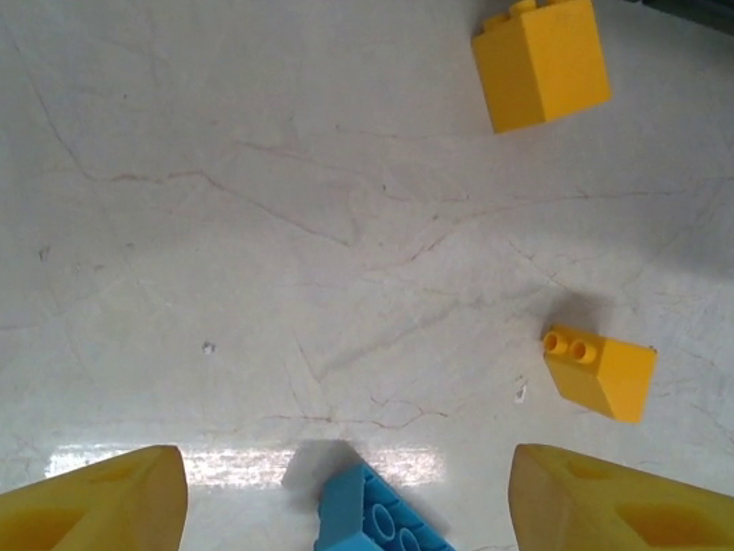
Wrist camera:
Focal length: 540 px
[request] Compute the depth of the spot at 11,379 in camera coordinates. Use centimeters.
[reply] Roughly 16.5 cm.
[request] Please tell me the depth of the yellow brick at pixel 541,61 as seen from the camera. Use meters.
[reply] Roughly 0.191 m.
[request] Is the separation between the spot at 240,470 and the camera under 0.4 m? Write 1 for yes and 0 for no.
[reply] 1
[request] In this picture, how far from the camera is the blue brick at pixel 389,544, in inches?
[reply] Roughly 7.8 in.
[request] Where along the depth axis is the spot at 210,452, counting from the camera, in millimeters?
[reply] Roughly 192 mm.
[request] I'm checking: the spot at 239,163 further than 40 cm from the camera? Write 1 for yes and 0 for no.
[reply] 0
